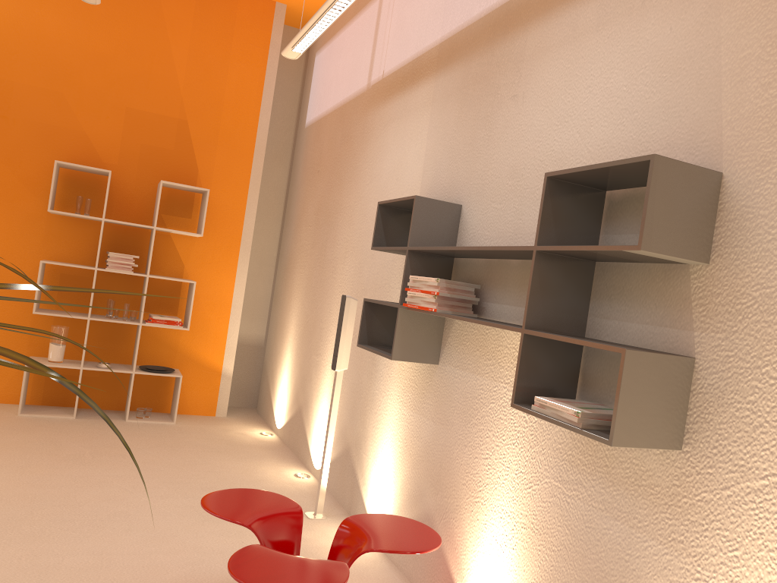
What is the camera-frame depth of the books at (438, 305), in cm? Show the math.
Edge pixels: (405, 300), (472, 308)
Actual size parallel to the image plane: about 30.3 cm
Apparent size = sqrt((472 - 405)^2 + (308 - 300)^2) = 67 px
Focal length: about 670 px
Depth = focal length * actual size / apparent size = 670 * 30.3 / 67 = 303.0 cm
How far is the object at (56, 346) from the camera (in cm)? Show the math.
Edge pixels: (60, 325), (54, 362)
Actual size parallel to the image plane: about 30.1 cm
Apparent size = sqrt((60 - 54)^2 + (362 - 325)^2) = 37 px
Depth = focal length * actual size / apparent size = 670 * 30.1 / 37 = 545.1 cm
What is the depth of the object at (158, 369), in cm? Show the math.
Edge pixels: (138, 367), (174, 371)
Actual size parallel to the image plane: about 30.4 cm
Apparent size = sqrt((174 - 138)^2 + (371 - 367)^2) = 36 px
Depth = focal length * actual size / apparent size = 670 * 30.4 / 36 = 565.8 cm
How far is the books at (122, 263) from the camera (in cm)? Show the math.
Edge pixels: (106, 262), (138, 264)
Actual size parallel to the image plane: about 26.0 cm
Apparent size = sqrt((138 - 106)^2 + (264 - 262)^2) = 32 px
Depth = focal length * actual size / apparent size = 670 * 26.0 / 32 = 544.4 cm
